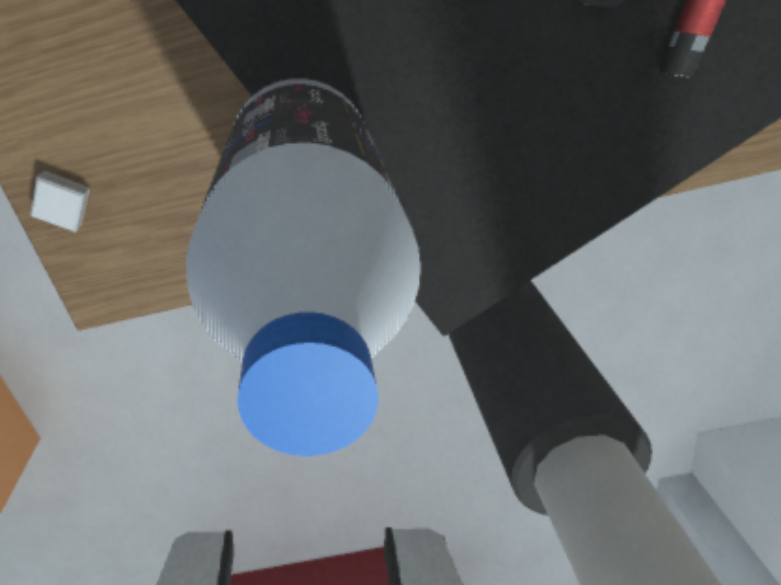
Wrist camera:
Prompt: Sideways adjustment for the spot at pixel column 118, row 148?
Response: 8.9 cm left

Prompt: side-to-side offset of the battery from fingertips
Response: 16.7 cm right

Prompt: Distance, please: fingertips to the block.
Response: 26.2 cm

Prompt: Estimate the sideways and vertical offset of the spot at pixel column 330, row 146 from the gripper's line of sight.
Response: 0.8 cm right, then 2.9 cm up

Prompt: move needed by the fingertips to reach the bottle, gripper frame
Response: 0.1 cm left, then 1.1 cm up, then 7.7 cm forward

Prompt: In the gripper's own frame, where vertically is the battery compared with the gripper's line of pointing?
Response: 6.6 cm up

Prompt: tcp to the battery along the approach axis, how far
Response: 23.2 cm

Prompt: Hand frame: the spot at pixel column 118, row 148's up/down offset from the tool axis?
Response: 0.8 cm up

